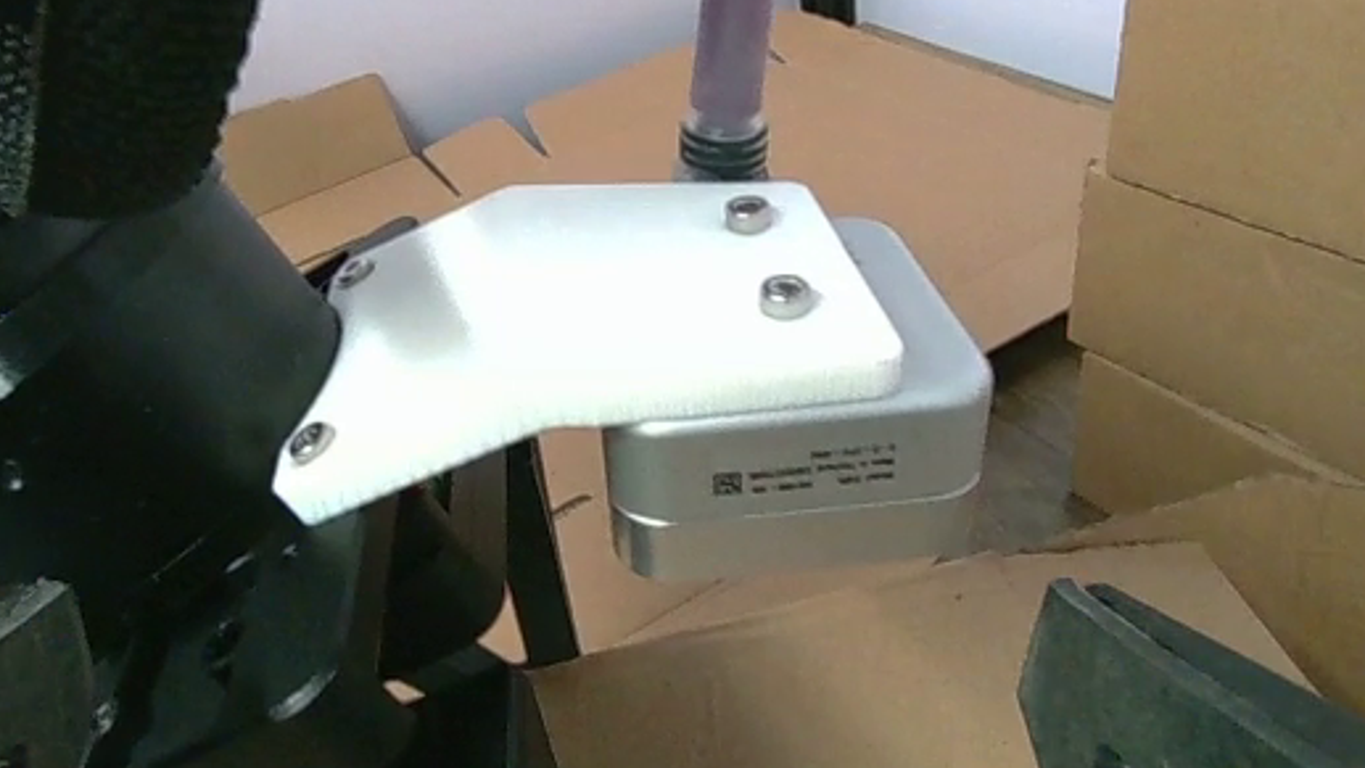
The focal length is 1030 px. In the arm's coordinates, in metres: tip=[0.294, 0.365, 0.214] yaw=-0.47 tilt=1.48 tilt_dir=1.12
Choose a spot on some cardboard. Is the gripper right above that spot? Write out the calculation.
Cardboard: at (1258, 325)
Going straight down, the gripper lands at: (555, 646)
Gap right in the image ≈ 0.164 m
Gap up in the image ≈ 0.154 m
Image right, in the arm's axes = (cos(yaw), sin(yaw)) = (cos(-0.47), sin(-0.47)) = (0.892, -0.453)
Image up, in the arm's axes = (-sin(yaw), cos(yaw)) = (0.453, 0.892)
Move = gap right × image right + gap up × image up = 0.164 × (0.892, -0.453) + 0.154 × (0.453, 0.892) = (0.216, 0.063) m
Target = tip + move = (0.294, 0.365) + (0.216, 0.063) = (0.510, 0.428) m
Distance to move = √(0.216² + 0.063²) = 0.225 m
Lined up (within 0.02 m)? 0.225 ≥ 0.02, so no
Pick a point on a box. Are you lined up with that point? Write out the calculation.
Box: at (1250, 117)
Going straight down, the gripper lands at: (555, 646)
Gap right in the image ≈ 0.157 m
Gap up in the image ≈ 0.161 m
Image right, in the arm's axes = (cos(yaw), sin(yaw)) = (cos(-0.47), sin(-0.47)) = (0.892, -0.453)
Image up, in the arm's axes = (-sin(yaw), cos(yaw)) = (0.453, 0.892)
Move = gap right × image right + gap up × image up = 0.157 × (0.892, -0.453) + 0.161 × (0.453, 0.892) = (0.213, 0.072) m
Target = tip + move = (0.294, 0.365) + (0.213, 0.072) = (0.507, 0.437) m
Distance to move = √(0.213² + 0.072²) = 0.225 m
Lined up (within 0.02 m)? 0.225 ≥ 0.02, so no
